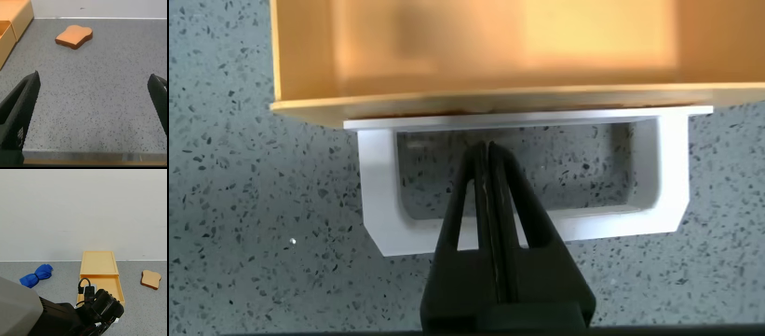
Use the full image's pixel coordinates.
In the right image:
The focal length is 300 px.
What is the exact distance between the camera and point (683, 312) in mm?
173

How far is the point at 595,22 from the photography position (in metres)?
0.17

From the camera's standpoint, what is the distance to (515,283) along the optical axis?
77mm

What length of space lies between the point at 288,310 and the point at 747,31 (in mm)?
253

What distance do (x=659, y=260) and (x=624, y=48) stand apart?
0.12 m

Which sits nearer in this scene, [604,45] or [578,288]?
[578,288]

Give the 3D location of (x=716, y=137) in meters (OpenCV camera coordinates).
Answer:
(0.152, -0.017, 0.176)

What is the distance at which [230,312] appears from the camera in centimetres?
14.9

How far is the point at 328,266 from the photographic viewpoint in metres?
0.15

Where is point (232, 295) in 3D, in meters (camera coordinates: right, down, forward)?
(-0.115, 0.064, 0.150)

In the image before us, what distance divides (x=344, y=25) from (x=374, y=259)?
0.395 ft

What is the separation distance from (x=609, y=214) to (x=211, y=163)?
194 millimetres

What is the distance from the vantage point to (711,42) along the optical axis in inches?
5.82

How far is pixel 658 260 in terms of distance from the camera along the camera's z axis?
17.2 cm

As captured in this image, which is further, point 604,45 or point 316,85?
point 604,45

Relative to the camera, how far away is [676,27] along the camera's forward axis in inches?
6.51

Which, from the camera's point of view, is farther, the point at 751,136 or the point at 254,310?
the point at 751,136
